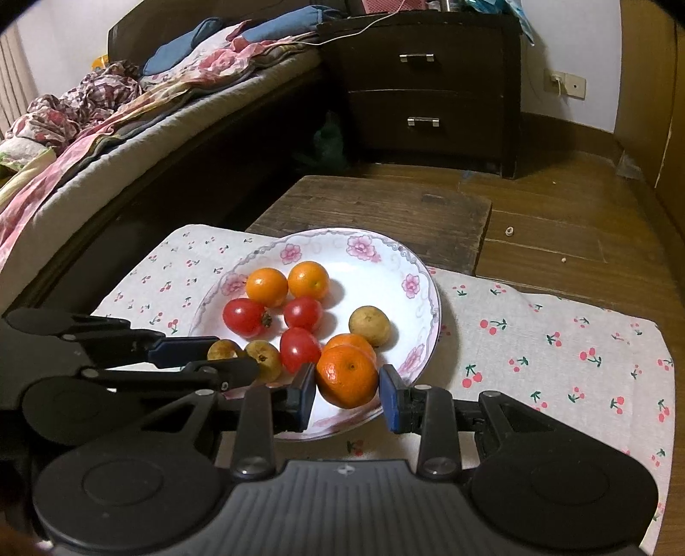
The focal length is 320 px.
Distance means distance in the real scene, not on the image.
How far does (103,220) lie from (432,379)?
464mm

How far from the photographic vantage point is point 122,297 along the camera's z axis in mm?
324

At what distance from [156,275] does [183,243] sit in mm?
60

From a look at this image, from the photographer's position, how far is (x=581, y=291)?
0.53 meters

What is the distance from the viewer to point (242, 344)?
24.3 cm

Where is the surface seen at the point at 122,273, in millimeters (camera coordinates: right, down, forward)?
(-336, -36, 393)

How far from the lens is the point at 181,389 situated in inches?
4.73

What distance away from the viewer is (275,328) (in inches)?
9.77

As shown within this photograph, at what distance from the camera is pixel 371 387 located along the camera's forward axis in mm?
141

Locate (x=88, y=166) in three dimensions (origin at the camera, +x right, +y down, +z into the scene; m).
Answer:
(-0.364, -0.185, 0.312)

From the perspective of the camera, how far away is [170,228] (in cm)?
47.0

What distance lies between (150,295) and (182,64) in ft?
3.60

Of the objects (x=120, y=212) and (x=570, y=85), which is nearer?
(x=120, y=212)

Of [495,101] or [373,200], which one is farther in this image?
[495,101]

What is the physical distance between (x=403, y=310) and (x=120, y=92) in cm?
126.7

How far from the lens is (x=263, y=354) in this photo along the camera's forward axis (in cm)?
20.6

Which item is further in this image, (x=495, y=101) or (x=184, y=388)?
(x=495, y=101)

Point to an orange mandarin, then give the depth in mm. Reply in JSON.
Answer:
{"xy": [348, 375], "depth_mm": 140}
